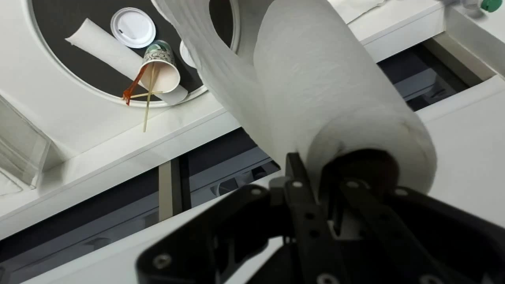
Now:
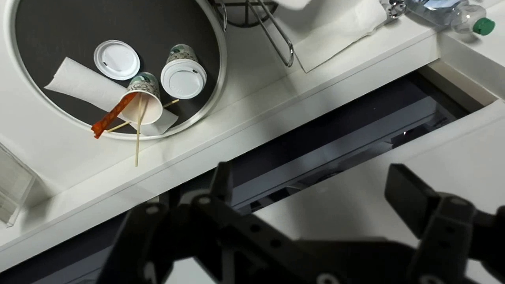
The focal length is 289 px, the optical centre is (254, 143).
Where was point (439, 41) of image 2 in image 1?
[446, 14]
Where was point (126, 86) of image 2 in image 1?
[142, 55]
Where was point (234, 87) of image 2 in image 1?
[246, 53]
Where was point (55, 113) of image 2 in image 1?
[70, 79]
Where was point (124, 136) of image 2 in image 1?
[137, 103]
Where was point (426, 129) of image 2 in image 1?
[425, 100]
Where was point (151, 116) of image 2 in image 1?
[167, 84]
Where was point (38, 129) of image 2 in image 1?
[52, 96]
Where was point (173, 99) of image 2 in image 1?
[188, 68]
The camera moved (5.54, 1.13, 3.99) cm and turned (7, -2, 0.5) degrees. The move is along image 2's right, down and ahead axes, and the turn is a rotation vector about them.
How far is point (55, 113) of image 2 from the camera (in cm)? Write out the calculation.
Match in image 1: (70, 79)
Lens distortion: small
Corrected for the turn = (70, 79) rotated by (-7, 2, -0.5) degrees = (87, 118)
Shift in x = 87 - 55 = 32 px
Pixels from centre = 87 - 254 = -167 px
Depth = (focal length × move right - pixels from centre × move ahead) / shift = (289 × 5.54 - (-167) × 3.99) / 32 = (1601.06 - (-666.33)) / 32 = 2267.39 / 32 = 70.9 cm
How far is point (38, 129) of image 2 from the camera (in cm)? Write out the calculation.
Match in image 1: (52, 96)
Lens distortion: small
Corrected for the turn = (52, 96) rotated by (-7, 2, -0.5) degrees = (69, 134)
Shift in x = 69 - 38 = 31 px
Pixels from centre = 69 - 254 = -185 px
Depth = (focal length × move right - pixels from centre × move ahead) / shift = (289 × 5.54 - (-185) × 3.99) / 31 = (1601.06 - (-738.15)) / 31 = 2339.21 / 31 = 75.5 cm
